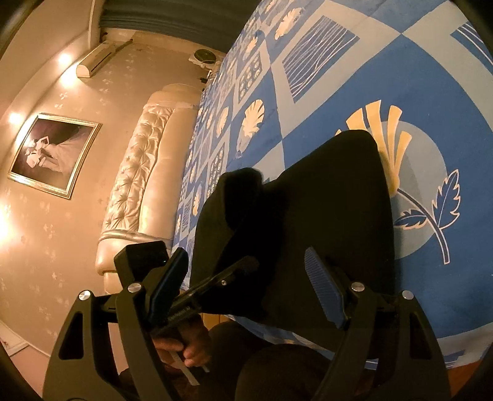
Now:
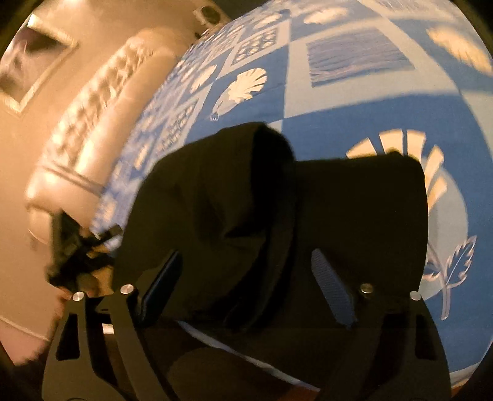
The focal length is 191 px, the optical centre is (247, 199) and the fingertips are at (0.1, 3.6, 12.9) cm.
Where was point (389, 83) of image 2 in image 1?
[344, 67]
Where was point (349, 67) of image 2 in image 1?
[314, 69]
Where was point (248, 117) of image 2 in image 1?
[260, 147]
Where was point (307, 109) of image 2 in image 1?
[295, 124]
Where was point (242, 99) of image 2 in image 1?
[253, 133]
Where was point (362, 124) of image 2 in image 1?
[333, 118]
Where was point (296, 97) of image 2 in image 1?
[286, 117]
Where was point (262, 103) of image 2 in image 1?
[267, 131]
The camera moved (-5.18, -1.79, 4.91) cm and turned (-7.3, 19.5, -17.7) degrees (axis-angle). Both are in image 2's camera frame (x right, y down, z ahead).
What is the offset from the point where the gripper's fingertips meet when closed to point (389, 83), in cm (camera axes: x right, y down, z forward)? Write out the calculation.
In image 1: (344, 67)
Lens distortion: too large to triangulate
Depth ≈ 13.4 cm
Right of the camera ≈ 15.6 cm
Down from the camera ≈ -12.7 cm
From the fingertips = (right, down, depth) - fingertips = (15.6, -12.7, 13.4) - (0.1, 3.6, 12.9) = (15.5, -16.3, 0.5) cm
Would closing now pinch that exact spot? no
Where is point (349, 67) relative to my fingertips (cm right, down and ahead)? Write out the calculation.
In image 1: (314, 69)
Lens distortion: too large to triangulate
Depth ≈ 17.6 cm
Right of the camera ≈ 13.4 cm
Down from the camera ≈ -17.2 cm
From the fingertips = (right, down, depth) - fingertips = (13.4, -17.2, 17.6) - (0.1, 3.6, 12.9) = (13.3, -20.8, 4.7) cm
Would closing now pinch that exact spot? no
